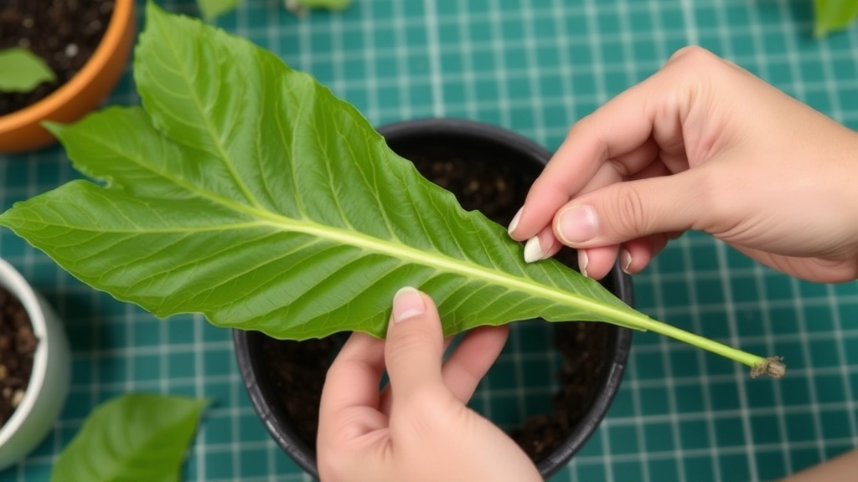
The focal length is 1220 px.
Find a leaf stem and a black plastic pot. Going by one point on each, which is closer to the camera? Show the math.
Leaf stem: at (716, 348), depth ≈ 44.5 cm
Black plastic pot: at (524, 164), depth ≈ 50.6 cm
Comparison: 44.5 < 50.6
Closer: leaf stem
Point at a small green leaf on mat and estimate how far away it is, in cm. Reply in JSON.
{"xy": [131, 440], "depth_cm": 53.3}
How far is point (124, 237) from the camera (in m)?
0.434
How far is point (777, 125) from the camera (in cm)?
46.2
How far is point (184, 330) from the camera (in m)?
0.584
